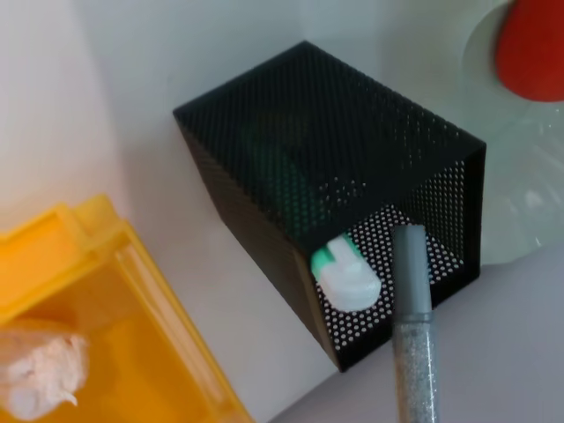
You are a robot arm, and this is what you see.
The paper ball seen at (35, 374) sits 23cm from the camera.
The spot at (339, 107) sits 20cm from the camera.
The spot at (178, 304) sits 17cm from the camera.
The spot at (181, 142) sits 24cm from the camera.
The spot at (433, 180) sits 21cm from the camera.
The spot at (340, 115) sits 20cm from the camera.
